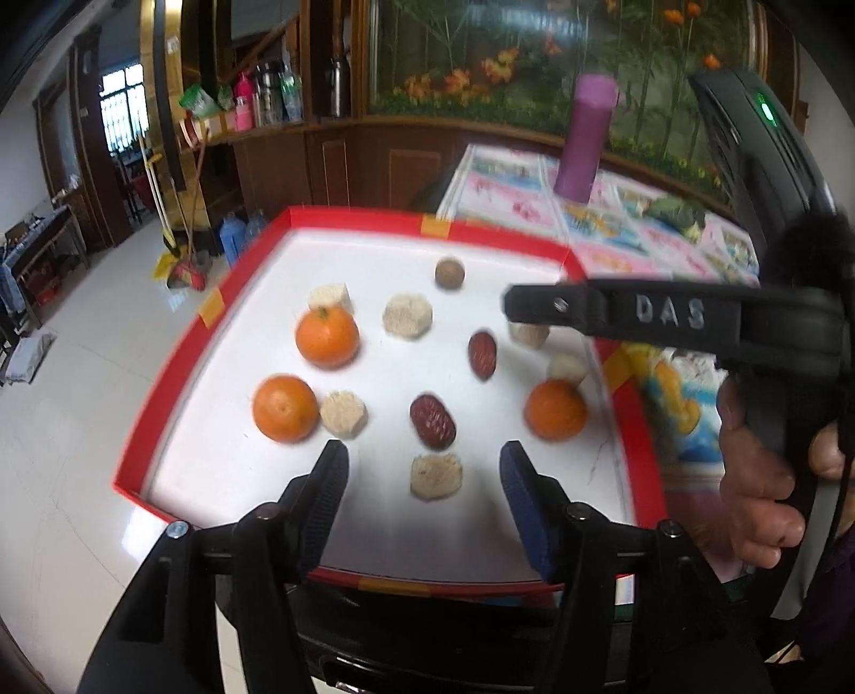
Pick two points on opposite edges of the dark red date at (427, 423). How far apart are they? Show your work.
Real size ≈ 1.8 cm
Edge pixels: (415, 430), (449, 413)
Apparent size = √((449 − 415)² + (430 − 413)²) = 38 px
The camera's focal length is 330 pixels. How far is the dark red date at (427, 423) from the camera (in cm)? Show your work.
Distance from the camera = focal length × real size / apparent size = 330 × 1.8 / 38 = 15.6 cm
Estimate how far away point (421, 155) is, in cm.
120.8
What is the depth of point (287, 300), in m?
0.219
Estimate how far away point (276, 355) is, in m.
0.186
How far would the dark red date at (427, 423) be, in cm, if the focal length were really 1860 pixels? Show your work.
Distance from the camera = focal length × real size / apparent size = 1860 × 1.8 / 38 = 88.1 cm
